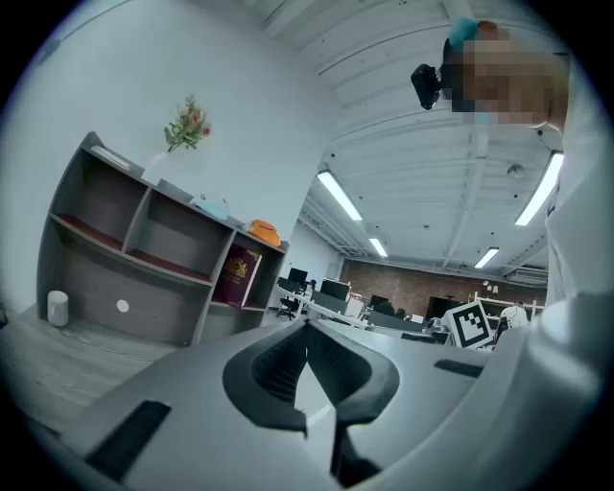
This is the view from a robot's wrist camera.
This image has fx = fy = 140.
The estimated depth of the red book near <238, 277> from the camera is 52 cm.
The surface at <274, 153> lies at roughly 71 cm from the camera.
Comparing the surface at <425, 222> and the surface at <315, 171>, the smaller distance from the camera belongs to the surface at <315, 171>.
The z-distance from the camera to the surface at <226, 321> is 62 cm.
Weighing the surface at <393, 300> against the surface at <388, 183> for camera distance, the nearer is the surface at <388, 183>.
